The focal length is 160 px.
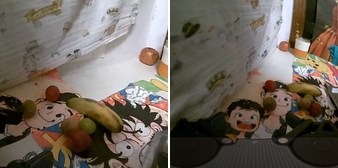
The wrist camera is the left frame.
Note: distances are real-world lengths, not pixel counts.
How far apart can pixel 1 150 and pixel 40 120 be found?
0.086m

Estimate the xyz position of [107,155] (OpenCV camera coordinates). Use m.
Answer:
(0.032, 0.099, 0.208)

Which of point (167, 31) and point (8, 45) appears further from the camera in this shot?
point (167, 31)

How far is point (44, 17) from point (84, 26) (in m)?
0.109

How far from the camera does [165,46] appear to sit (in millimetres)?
434

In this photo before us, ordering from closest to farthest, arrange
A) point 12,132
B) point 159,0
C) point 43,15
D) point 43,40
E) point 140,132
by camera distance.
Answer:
point 12,132 < point 140,132 < point 43,15 < point 43,40 < point 159,0

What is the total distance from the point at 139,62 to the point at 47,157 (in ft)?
1.641

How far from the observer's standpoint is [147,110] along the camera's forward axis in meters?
0.308

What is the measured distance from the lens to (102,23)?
366mm

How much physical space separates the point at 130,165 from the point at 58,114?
14.8 cm

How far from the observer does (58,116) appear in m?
0.272

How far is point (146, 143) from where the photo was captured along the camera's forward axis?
229mm

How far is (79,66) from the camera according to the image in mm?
432

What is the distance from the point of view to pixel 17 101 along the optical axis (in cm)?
29.7

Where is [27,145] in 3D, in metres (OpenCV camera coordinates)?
(-0.082, 0.083, 0.205)

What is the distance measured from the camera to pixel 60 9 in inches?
11.25

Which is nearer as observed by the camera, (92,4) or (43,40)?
(43,40)

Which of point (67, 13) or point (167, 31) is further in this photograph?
point (167, 31)

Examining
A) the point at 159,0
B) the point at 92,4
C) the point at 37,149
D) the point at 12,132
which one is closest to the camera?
the point at 37,149

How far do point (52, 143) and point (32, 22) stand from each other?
0.673 feet

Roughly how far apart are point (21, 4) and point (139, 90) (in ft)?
1.002

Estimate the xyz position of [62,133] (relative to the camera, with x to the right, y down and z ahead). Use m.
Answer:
(-0.033, 0.074, 0.237)

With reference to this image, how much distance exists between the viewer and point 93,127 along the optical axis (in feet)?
0.768
